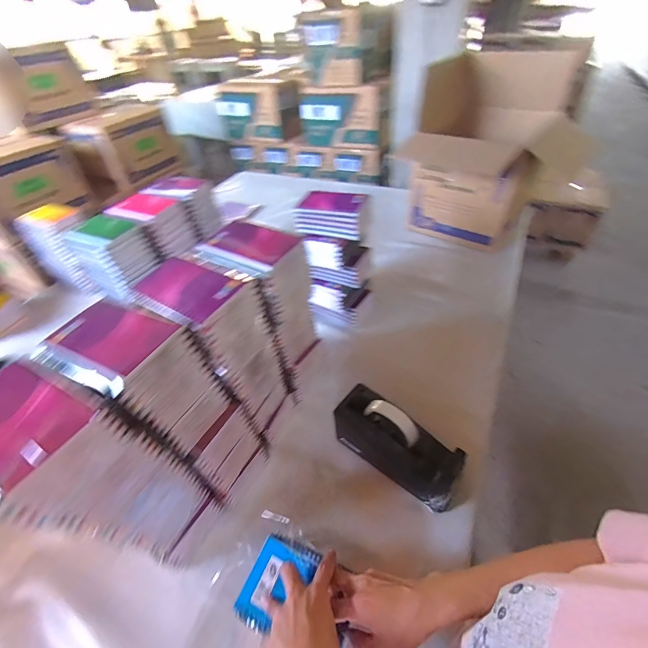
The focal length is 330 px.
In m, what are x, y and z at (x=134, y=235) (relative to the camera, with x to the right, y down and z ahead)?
(-0.374, -0.175, 0.659)

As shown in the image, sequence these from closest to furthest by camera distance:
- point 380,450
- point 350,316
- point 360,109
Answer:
point 380,450, point 350,316, point 360,109

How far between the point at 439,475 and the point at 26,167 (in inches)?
68.69

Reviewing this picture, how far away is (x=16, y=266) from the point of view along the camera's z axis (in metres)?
1.375

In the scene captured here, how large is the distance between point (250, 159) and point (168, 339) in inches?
82.23

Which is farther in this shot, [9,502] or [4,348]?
[4,348]

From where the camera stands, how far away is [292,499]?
1.733 feet

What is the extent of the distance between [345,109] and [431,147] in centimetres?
104.9

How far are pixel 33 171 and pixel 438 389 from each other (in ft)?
5.476

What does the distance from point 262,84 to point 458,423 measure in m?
1.949

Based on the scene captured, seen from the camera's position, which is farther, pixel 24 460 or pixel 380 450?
pixel 380 450

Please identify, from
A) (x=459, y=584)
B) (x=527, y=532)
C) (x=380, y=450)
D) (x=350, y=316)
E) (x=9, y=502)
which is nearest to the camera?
(x=9, y=502)

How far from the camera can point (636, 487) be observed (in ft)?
3.847

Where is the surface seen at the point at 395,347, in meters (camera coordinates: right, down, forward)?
(0.152, 0.050, 0.709)

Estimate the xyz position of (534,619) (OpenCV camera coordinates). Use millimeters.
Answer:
(143, 200, 226)

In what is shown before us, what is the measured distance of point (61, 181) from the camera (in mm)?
1389

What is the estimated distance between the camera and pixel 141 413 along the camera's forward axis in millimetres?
342

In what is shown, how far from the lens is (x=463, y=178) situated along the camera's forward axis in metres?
0.851

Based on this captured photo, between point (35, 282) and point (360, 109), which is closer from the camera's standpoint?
point (35, 282)

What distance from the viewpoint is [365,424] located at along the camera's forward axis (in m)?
0.516

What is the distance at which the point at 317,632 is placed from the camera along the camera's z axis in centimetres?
30.8

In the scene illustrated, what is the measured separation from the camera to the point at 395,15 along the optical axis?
4.484 ft

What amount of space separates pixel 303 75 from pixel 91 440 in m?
1.938
